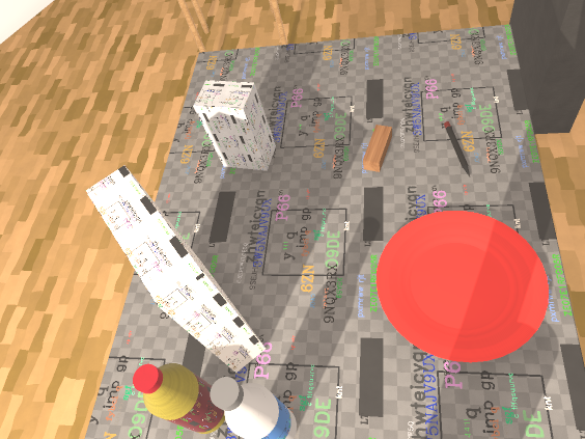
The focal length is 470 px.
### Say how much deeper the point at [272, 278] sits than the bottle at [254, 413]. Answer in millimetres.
273mm

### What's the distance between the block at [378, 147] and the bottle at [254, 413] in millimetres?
521mm

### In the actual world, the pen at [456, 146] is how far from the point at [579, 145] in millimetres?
1203mm

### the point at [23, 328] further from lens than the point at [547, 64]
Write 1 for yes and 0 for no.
1

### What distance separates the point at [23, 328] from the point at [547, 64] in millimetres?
2092mm

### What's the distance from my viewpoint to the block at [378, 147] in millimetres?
855mm

